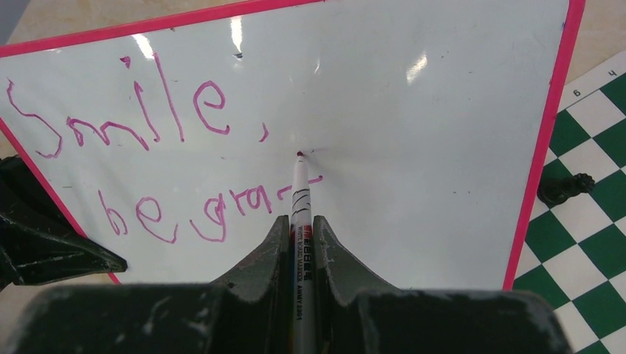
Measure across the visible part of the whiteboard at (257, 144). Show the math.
True size ≈ 34.6 cm
Endpoints: (15, 144), (536, 144)
Size in pixels = 536 - 15 = 521 px
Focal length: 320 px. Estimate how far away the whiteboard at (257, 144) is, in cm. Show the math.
Depth = focal length * true size / size in pixels = 320 * 34.6 / 521 = 21.3 cm
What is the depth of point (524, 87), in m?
0.161
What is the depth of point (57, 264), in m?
0.277
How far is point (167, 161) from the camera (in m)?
0.221
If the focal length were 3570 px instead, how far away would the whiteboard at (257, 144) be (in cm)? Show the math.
Depth = focal length * true size / size in pixels = 3570 * 34.6 / 521 = 237.1 cm
